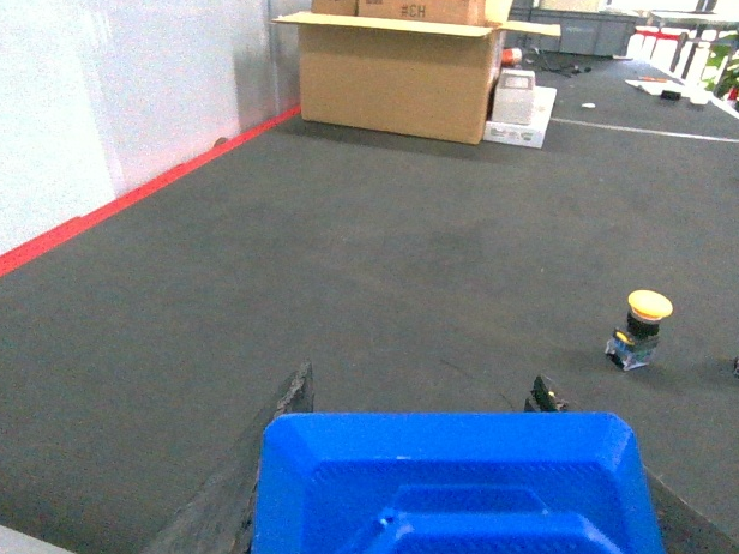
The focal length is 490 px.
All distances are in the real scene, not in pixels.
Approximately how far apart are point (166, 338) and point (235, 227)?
10.78 inches

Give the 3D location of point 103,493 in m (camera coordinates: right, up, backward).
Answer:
(-0.207, -0.169, -0.377)

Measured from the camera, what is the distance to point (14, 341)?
1.715ft

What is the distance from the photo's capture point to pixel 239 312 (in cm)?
57.3

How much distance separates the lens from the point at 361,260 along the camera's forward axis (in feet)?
2.24

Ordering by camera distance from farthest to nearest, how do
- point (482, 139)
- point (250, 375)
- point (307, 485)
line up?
1. point (482, 139)
2. point (250, 375)
3. point (307, 485)

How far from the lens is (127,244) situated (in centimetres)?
70.8

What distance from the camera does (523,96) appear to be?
1.13 m

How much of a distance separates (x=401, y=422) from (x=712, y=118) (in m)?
1.90

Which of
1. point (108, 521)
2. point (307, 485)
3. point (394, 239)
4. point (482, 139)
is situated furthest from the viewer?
point (482, 139)

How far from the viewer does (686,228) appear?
0.82 m

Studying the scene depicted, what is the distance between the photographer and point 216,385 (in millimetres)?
473

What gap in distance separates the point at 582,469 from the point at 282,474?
0.04m

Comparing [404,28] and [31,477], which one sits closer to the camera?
[31,477]

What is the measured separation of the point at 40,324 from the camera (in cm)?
54.8

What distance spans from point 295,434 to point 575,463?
3.6 cm

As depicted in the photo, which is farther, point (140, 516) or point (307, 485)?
point (140, 516)

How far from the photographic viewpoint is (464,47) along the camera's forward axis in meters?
1.06

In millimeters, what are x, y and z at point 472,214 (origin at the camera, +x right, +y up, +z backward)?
(176, 108, -829)

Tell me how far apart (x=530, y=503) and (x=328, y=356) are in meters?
0.46

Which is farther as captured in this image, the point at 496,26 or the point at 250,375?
the point at 496,26

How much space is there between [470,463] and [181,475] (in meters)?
0.39

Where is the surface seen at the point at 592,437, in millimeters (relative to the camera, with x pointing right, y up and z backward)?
(30, -22, -64)
